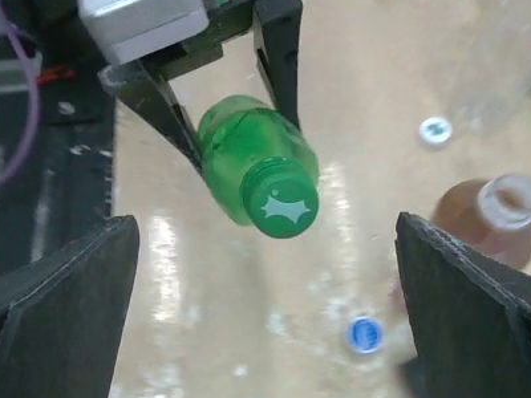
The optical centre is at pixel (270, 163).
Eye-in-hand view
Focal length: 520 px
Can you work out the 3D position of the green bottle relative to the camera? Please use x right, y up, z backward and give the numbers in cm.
[-0.5, 0.0, -22.7]
